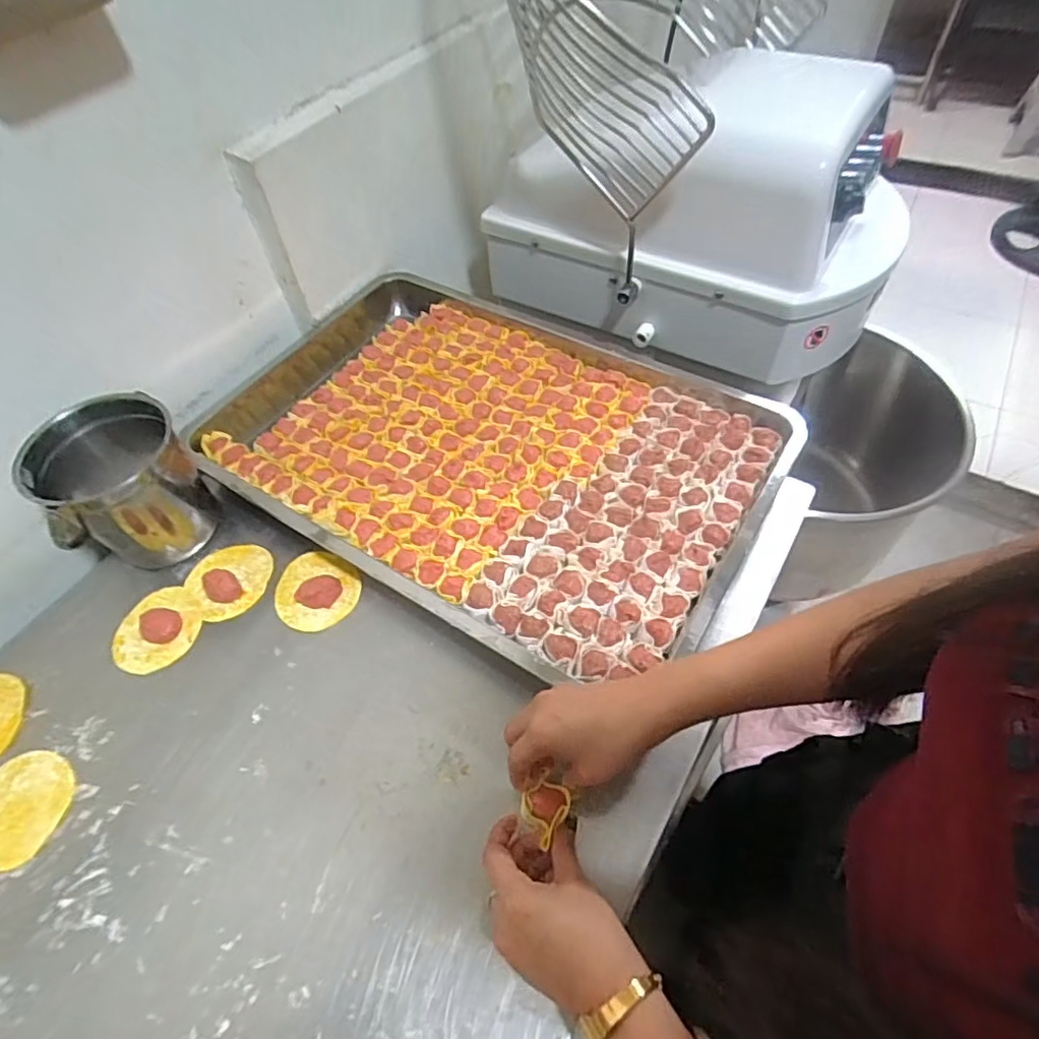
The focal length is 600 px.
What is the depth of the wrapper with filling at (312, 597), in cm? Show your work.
Endpoints: (274, 593), (361, 593)
Real size ≈ 8.6 cm
Apparent size = 361 - 274 = 87 px
Depth = focal length × real size / apparent size = 600 × 8.6 / 87 = 59.3 cm
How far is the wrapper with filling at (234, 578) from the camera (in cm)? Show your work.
Endpoints: (194, 600), (271, 554)
Real size ≈ 9.1 cm
Apparent size = √((271 - 194)² + (600 - 554)²) = 90 px
Depth = focal length × real size / apparent size = 600 × 9.1 / 90 = 60.7 cm
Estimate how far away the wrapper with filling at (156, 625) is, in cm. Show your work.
Endpoints: (119, 670), (193, 597)
Real size ≈ 9.9 cm
Apparent size = √((193 - 119)² + (670 - 597)²) = 104 px
Depth = focal length × real size / apparent size = 600 × 9.9 / 104 = 57.1 cm
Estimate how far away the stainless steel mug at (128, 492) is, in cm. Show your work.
Endpoints: (71, 407), (163, 569)
Real size ≈ 18.6 cm
Apparent size = √((163 - 71)² + (569 - 407)²) = 186 px
Depth = focal length × real size / apparent size = 600 × 18.6 / 186 = 60.0 cm
